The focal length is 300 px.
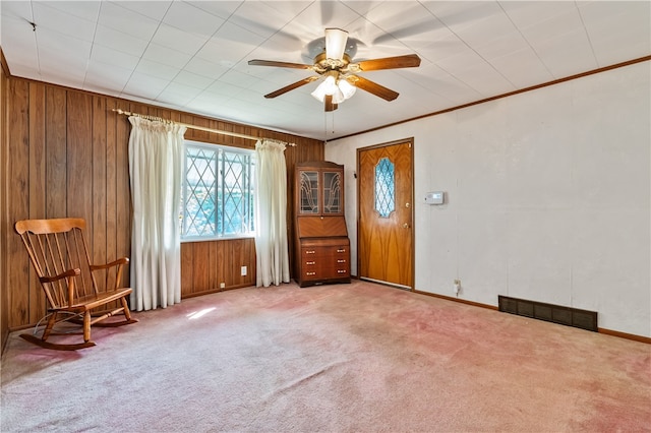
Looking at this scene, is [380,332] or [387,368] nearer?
[387,368]

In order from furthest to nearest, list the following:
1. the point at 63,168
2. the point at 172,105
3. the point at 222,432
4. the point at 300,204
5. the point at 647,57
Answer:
the point at 300,204
the point at 172,105
the point at 63,168
the point at 647,57
the point at 222,432

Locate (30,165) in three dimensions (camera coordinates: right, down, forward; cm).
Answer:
(-274, -48, 281)

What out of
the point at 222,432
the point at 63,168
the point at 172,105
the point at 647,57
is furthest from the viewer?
the point at 172,105

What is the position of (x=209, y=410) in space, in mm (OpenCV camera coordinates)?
(-646, 1075, 1682)

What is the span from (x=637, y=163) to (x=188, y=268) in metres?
4.70

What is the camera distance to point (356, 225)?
4.88 metres

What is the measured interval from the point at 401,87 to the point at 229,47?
5.54 ft

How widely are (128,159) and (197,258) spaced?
1.42 metres

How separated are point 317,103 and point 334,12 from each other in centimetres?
161

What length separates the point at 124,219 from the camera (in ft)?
11.0

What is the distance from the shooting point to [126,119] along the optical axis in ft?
11.1

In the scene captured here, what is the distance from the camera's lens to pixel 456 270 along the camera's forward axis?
3.71 m

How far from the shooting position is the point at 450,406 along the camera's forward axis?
171cm

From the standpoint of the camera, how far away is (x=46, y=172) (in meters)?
2.90

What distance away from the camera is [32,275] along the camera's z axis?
2855mm

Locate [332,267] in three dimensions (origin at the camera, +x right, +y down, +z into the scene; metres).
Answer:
(0.10, 0.77, 4.53)

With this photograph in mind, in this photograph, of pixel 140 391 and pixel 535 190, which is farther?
pixel 535 190

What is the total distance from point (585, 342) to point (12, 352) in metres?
4.58

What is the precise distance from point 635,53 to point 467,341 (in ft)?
8.87

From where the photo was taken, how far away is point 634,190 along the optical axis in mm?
2574

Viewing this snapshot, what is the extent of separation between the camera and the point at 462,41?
2230 millimetres

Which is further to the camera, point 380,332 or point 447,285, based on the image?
point 447,285
